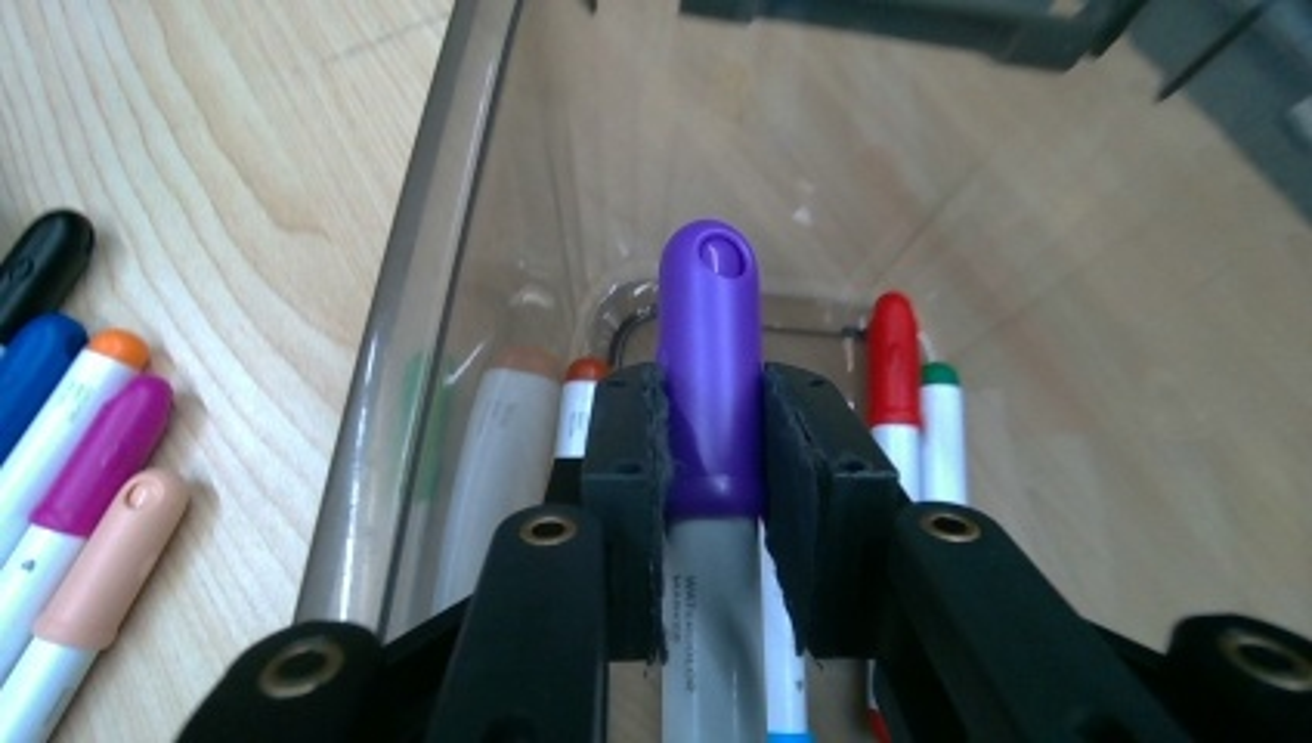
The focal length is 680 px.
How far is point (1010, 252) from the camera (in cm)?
19.4
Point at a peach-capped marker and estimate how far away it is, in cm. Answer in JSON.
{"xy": [78, 620], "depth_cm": 17.2}
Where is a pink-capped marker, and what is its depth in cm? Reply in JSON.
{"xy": [125, 431], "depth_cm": 18.8}
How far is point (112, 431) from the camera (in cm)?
18.7
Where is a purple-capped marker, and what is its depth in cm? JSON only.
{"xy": [707, 354], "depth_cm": 10.7}
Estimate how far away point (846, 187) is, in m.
0.198
